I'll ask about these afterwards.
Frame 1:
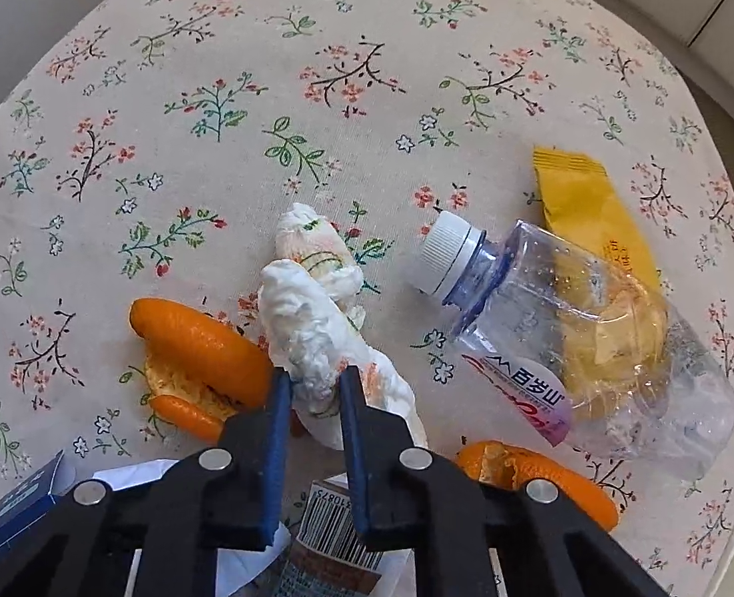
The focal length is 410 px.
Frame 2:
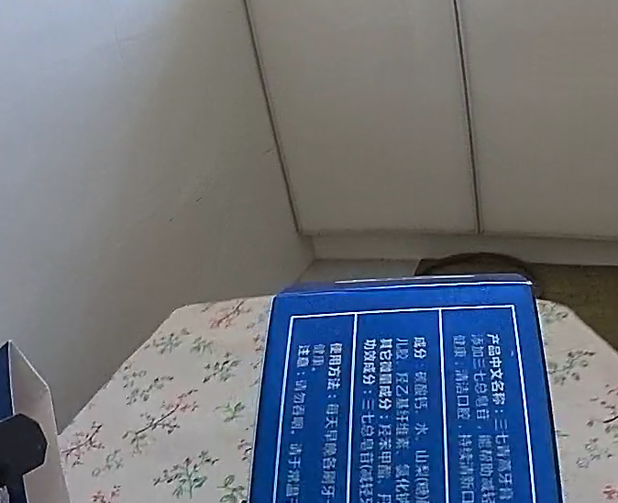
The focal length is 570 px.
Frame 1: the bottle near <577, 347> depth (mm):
161
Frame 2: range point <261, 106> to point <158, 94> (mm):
303
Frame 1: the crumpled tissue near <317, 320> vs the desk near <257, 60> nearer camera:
crumpled tissue
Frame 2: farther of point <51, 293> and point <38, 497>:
point <51, 293>
